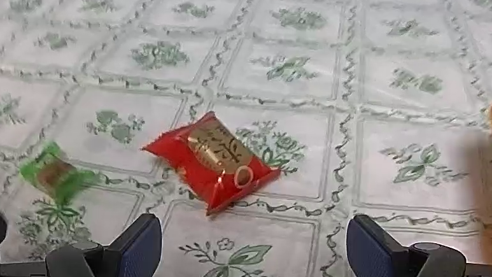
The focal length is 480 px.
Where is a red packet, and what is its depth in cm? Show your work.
Location: (221, 170)
Opposite edges: (181, 127), (246, 195)
Size in pixels = sqrt((246 - 181)^2 + (195 - 127)^2) = 94 px
Physical size: about 5.2 cm
Depth = focal length * physical size / size in pixels = 480 * 5.2 / 94 = 26.6 cm
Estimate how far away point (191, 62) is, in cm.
37.1
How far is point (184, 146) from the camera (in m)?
0.261
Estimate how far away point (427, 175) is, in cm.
27.2
